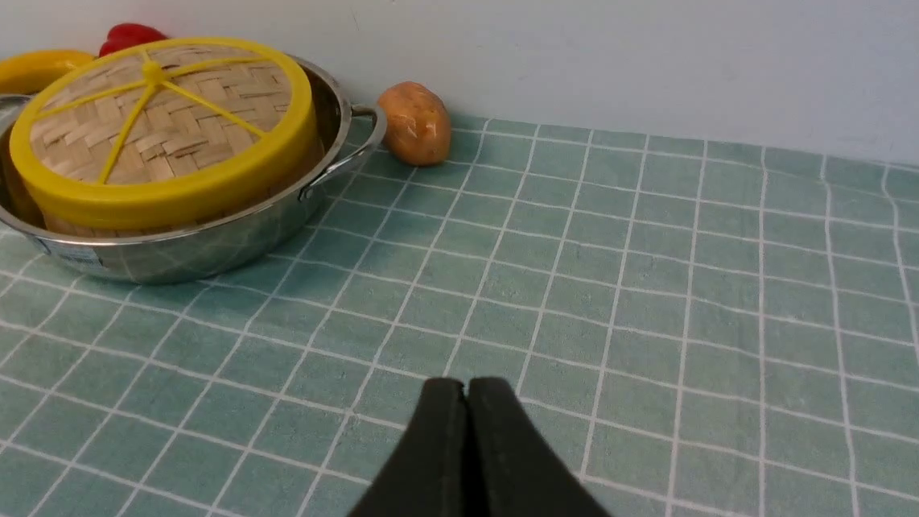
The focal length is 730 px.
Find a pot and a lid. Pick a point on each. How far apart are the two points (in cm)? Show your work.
Pot: pixel (190, 253), depth ≈ 49.0 cm
Lid: pixel (154, 138), depth ≈ 50.8 cm
Difference in the image plane ≈ 8.5 cm
Depth difference = 50.8 − 49.0 = 1.8 cm
Straight-line distance = √(difference in the image plane² + depth difference²) = √(8.5² + 1.8²) = 8.7 cm
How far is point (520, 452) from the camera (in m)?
0.090
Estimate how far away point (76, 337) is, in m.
0.499
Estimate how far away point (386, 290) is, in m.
0.522
